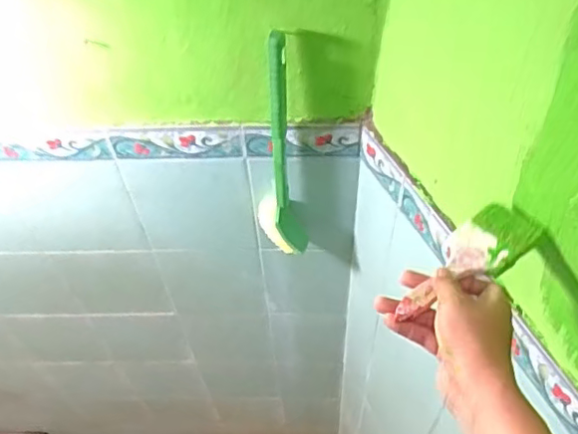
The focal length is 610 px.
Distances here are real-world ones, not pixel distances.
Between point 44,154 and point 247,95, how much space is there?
13.84 inches

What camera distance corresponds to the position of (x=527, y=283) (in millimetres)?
675

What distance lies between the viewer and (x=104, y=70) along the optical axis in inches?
33.54

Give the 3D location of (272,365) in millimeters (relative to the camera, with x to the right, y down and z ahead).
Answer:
(-44, 394, 1622)

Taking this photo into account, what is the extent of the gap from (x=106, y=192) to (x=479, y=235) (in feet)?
2.184

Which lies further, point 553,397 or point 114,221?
point 114,221

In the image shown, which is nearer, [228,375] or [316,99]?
[316,99]

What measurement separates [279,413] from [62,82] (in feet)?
4.417

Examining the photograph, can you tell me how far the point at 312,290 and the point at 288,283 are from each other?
5.6 centimetres

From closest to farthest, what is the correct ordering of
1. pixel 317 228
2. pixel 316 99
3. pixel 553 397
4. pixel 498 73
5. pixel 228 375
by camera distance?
1. pixel 498 73
2. pixel 553 397
3. pixel 316 99
4. pixel 317 228
5. pixel 228 375

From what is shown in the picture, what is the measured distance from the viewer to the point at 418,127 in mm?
795

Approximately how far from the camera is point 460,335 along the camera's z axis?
47.5cm

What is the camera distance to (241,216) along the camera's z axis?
1.100m

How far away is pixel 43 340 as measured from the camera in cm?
152.9

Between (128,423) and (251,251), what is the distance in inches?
41.99

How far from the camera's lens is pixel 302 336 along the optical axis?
1.464m

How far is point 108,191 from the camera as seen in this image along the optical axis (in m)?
1.033

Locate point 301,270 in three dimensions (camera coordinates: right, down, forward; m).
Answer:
(0.025, 0.108, 1.237)

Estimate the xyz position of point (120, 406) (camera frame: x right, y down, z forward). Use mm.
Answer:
(-512, 576, 1859)

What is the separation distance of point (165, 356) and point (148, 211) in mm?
622

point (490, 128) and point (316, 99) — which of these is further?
point (316, 99)

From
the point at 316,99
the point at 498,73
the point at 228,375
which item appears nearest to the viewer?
the point at 498,73

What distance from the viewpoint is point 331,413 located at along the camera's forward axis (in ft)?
6.214
